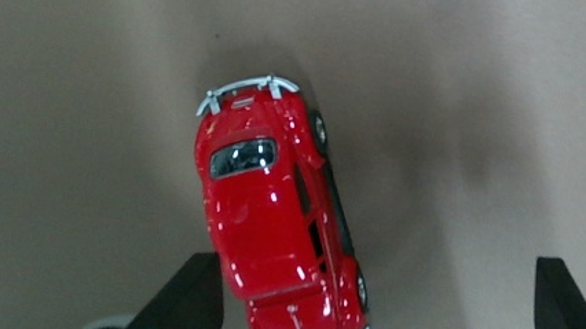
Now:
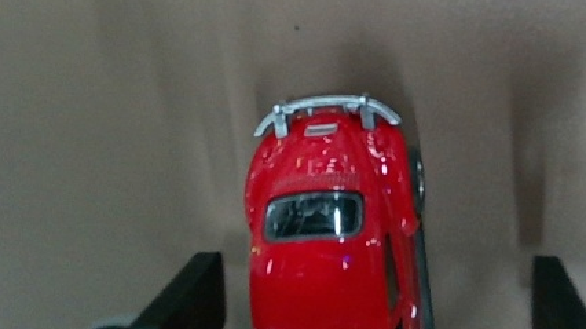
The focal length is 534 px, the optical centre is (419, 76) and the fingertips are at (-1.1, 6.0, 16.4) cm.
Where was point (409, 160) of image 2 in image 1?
[309, 117]
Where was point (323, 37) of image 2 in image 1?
[238, 39]
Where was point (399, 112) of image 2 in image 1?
[298, 82]
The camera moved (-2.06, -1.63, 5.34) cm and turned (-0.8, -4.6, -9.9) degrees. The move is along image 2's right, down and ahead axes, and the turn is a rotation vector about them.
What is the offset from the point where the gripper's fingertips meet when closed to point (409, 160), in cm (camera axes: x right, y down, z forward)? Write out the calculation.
Same point in image 1: (309, 117)
Lens distortion: small
Without the rotation = (309, 117) rotated by (0.8, 4.6, 9.9) degrees = (348, 93)
Parallax in y = 93 − 160 = -67 px
Pixels from centre = 93 − 76 = 17 px
Depth = (focal length × move down − pixels from centre × move ahead) / parallax = (534 × (-1.63) − 17 × 5.34) / (-67) = (-870.42 − 90.78) / (-67) = -961.2 / (-67) = 14.3 cm
Right of the camera = (x − centre x) × depth / focal length = (409 − 419) × 14.3 / 534 = -0.3 cm
Down from the camera = (y − centre y) × depth / focal length = (160 − 76) × 14.3 / 534 = 2.2 cm
From the fingertips = (right, down, depth) − fingertips = (-0.3, 2.2, 14.3) − (-1.1, 6.0, 16.4) = (0.8, -3.8, -2.1) cm
If I closed now, would that point be between the fingertips? no
